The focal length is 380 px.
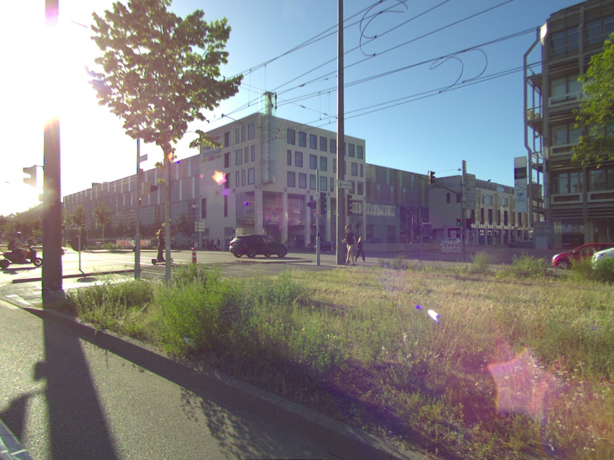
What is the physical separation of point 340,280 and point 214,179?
59958mm

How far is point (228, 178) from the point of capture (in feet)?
214

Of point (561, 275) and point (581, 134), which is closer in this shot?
point (561, 275)

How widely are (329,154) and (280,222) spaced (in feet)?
51.1

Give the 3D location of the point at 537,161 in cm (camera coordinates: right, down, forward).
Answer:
(2216, -646, 3781)

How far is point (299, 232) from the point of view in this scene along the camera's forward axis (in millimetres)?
73236

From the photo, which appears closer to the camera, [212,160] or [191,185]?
[212,160]

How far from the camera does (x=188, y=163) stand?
74.8 metres

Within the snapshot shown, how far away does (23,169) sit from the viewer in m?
9.77

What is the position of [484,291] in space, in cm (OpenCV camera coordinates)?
(412, 139, 913)

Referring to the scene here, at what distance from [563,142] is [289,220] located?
41.2 meters

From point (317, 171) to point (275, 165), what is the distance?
9674mm

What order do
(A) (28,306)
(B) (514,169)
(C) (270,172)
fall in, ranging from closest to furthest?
(A) (28,306) → (B) (514,169) → (C) (270,172)

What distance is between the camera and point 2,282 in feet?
40.0

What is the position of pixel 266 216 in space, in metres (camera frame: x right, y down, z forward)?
(-6.97, -2.28, 64.37)

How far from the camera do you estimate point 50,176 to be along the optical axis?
9.95 m

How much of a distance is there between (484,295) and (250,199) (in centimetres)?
5577

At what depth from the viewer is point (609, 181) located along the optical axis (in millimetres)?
31704

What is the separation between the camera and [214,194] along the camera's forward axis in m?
67.6

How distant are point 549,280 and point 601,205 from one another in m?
25.2

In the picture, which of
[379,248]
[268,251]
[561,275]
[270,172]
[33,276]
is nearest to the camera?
[561,275]

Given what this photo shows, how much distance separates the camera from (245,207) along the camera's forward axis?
2424 inches
